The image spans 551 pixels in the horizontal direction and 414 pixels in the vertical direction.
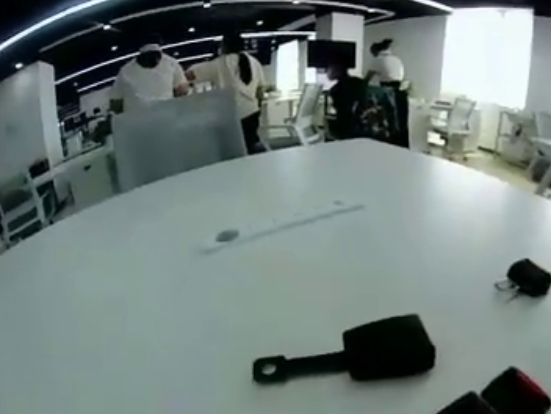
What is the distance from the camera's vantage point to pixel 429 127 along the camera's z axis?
147.05 inches

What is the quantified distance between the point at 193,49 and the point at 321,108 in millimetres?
4254

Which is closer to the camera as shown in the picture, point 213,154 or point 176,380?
point 176,380

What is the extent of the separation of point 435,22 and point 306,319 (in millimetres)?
5413

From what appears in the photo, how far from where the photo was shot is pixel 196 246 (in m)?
0.52

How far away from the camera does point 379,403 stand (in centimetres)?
21.3

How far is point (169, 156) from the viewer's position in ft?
3.52

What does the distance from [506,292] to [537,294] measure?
4.5 cm

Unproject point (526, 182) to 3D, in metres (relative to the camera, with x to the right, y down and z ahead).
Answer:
(2.436, -0.399, 2.639)

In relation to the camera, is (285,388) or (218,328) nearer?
(285,388)

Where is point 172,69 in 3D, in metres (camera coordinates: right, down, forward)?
(-0.838, -1.079, 2.342)

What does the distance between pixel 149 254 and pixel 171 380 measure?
29.2cm

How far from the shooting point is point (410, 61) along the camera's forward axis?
4790 millimetres

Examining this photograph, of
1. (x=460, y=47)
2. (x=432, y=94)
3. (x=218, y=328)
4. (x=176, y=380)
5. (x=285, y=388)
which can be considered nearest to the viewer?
(x=285, y=388)

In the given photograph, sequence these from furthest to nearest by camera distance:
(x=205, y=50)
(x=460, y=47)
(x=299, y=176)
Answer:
(x=205, y=50) > (x=460, y=47) > (x=299, y=176)

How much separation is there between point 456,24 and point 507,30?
0.86 meters

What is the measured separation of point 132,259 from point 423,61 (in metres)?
5.29

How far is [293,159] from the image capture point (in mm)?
981

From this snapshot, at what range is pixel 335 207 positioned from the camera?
58.8 cm

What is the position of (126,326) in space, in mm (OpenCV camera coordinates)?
(-191, 128, 361)

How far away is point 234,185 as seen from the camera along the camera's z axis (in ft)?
2.62

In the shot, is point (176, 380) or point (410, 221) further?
point (410, 221)

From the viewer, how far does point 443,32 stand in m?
4.09
